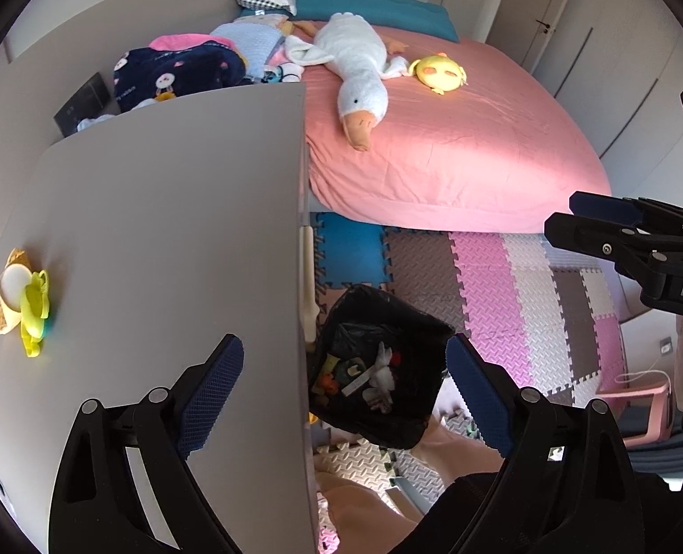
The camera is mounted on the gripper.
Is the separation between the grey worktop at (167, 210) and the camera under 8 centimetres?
No

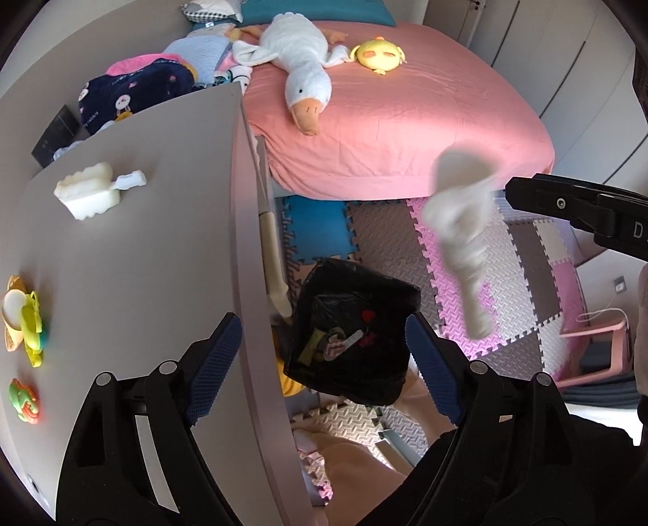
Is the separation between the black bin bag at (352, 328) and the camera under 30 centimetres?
No

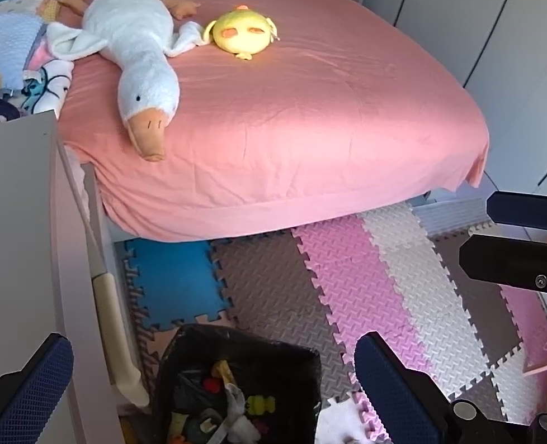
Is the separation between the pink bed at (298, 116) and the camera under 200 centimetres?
Yes

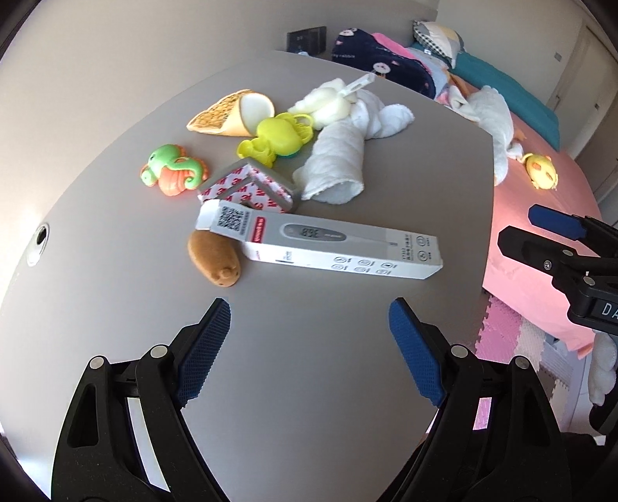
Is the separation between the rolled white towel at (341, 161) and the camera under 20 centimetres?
Yes

